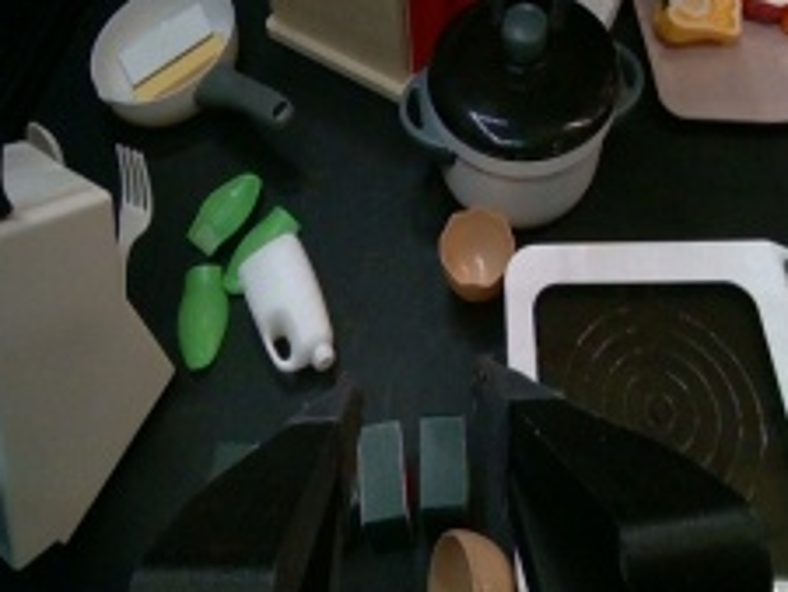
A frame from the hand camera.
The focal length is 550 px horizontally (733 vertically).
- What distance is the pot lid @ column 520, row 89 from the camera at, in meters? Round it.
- 0.29 m, roughly.
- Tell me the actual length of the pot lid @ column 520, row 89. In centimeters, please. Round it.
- Around 10 cm long.
